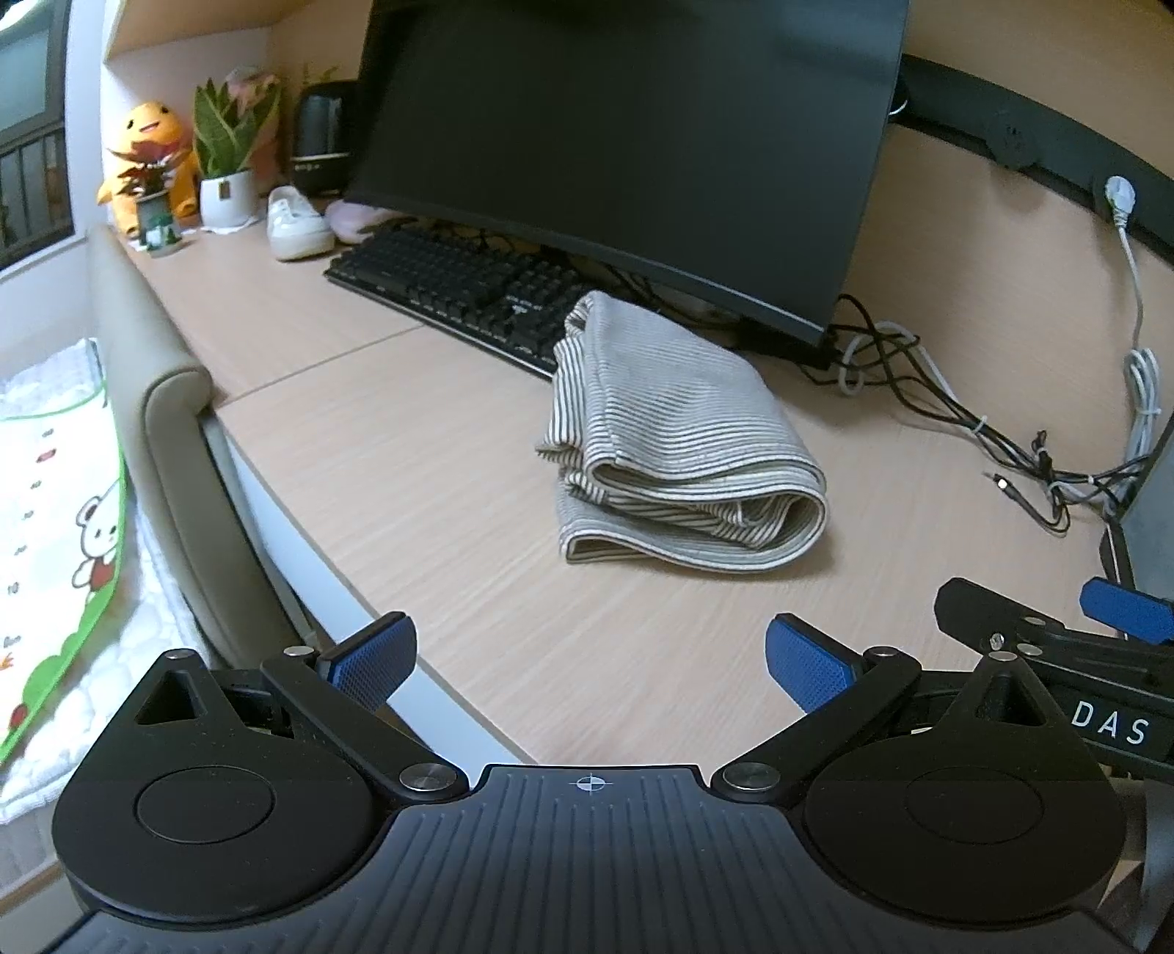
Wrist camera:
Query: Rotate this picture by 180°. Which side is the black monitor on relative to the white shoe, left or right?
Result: left
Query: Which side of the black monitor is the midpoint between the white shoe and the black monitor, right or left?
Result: left
